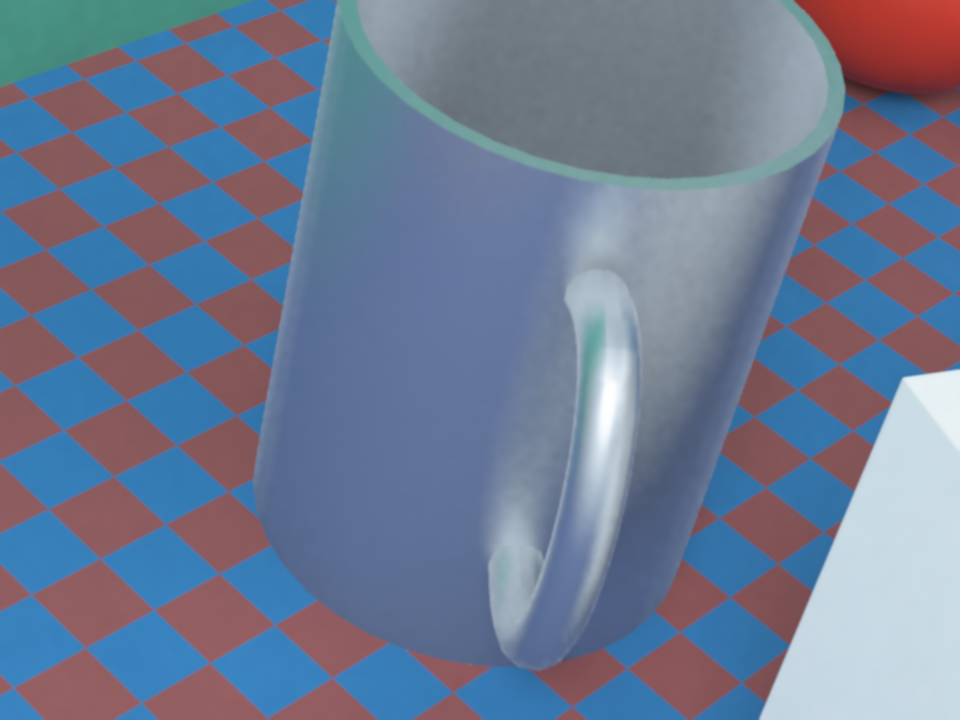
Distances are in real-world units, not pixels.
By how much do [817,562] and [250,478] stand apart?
0.383 feet

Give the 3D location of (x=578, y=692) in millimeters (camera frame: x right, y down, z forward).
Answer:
(18, 62, 414)

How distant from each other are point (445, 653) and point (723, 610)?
60 millimetres

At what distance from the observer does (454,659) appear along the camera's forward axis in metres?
0.414

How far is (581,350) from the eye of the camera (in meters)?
0.342

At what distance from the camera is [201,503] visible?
0.433 m

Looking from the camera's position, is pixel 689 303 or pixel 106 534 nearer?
pixel 689 303

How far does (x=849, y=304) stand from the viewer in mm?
524

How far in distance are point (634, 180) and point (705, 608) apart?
122 mm

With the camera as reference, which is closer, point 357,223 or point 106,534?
point 357,223

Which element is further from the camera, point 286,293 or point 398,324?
point 286,293

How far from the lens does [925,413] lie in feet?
0.996

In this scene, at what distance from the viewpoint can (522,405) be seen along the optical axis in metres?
0.373

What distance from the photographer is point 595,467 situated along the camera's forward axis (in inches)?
13.32

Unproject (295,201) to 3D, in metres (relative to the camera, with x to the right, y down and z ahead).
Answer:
(-0.043, -0.037, 0.512)

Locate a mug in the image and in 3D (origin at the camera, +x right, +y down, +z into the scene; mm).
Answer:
(501, 293), at (3, -11, 359)

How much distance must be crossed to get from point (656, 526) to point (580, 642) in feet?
0.095

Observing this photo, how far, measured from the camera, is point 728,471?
470mm
